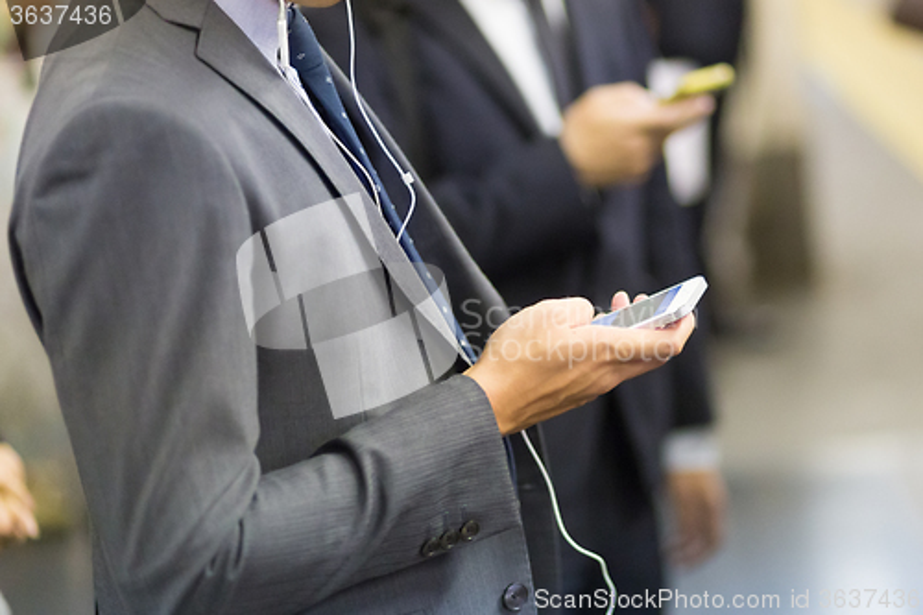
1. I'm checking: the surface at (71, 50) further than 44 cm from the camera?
yep
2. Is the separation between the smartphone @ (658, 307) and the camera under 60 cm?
nope
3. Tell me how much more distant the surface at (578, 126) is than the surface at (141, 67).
It's 65.8 cm deeper.
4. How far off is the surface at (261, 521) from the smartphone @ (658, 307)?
~37.0 cm
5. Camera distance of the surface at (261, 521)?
The depth is 104.8 cm.
